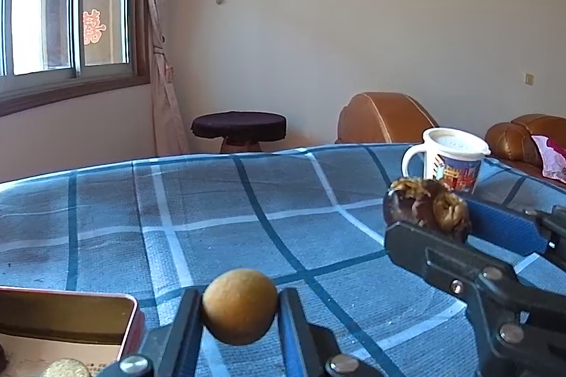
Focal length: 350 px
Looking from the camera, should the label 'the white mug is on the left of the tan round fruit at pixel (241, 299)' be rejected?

yes

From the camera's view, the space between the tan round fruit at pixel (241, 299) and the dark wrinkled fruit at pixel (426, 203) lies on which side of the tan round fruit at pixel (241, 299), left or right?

right

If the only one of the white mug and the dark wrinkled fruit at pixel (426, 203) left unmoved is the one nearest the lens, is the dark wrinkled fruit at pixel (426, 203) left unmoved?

yes

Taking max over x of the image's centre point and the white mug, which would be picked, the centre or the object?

the object

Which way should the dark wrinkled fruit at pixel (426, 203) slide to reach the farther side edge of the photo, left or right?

left

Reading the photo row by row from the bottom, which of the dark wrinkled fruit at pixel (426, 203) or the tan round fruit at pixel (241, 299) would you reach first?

the tan round fruit

